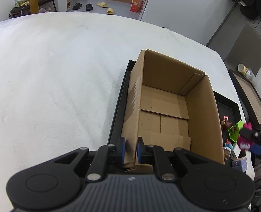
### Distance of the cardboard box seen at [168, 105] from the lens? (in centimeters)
It's roughly 28.2 centimeters from the lens.

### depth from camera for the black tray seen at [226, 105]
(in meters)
Estimated at 0.355 meters.

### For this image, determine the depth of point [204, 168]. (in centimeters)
5.9 centimeters.

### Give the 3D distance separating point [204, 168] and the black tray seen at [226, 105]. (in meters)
My estimate is 0.419 meters.

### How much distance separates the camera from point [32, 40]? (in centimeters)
Maybe 32.3 centimeters.

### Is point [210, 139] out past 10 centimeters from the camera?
yes

